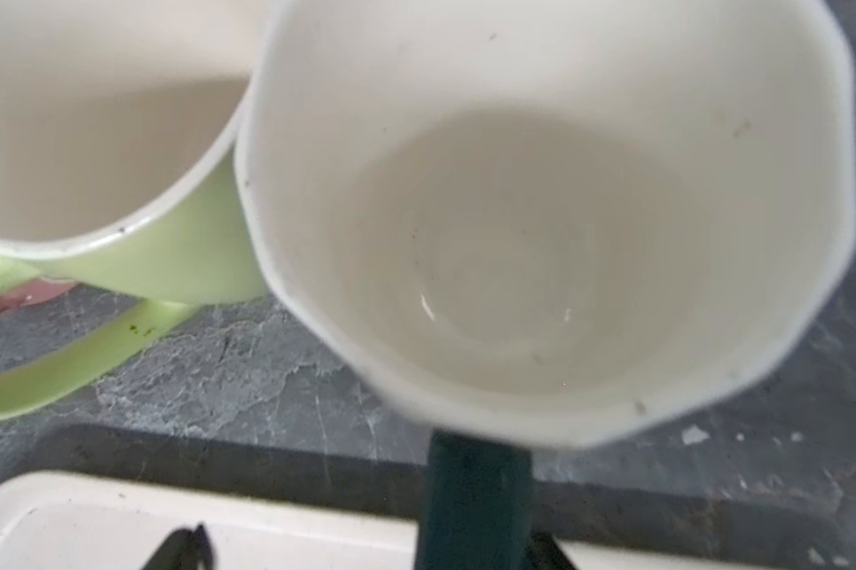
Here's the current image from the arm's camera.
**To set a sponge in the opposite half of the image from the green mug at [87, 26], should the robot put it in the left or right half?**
right

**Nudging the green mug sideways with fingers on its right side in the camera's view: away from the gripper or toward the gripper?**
away from the gripper

